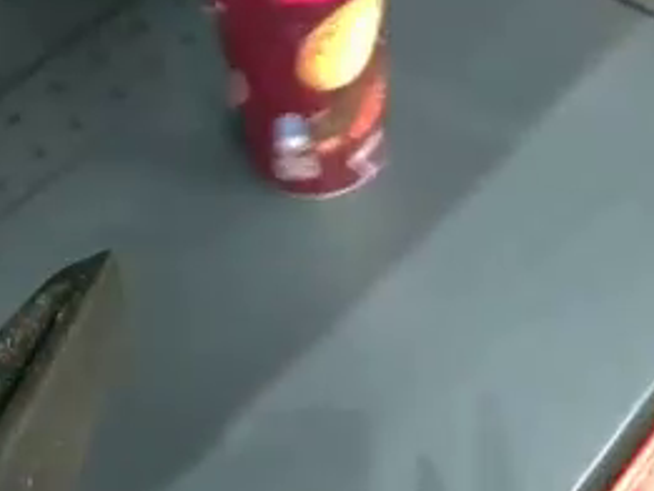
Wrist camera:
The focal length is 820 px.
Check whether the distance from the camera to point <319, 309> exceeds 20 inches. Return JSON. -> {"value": false}
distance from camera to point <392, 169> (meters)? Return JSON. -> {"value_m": 0.387}
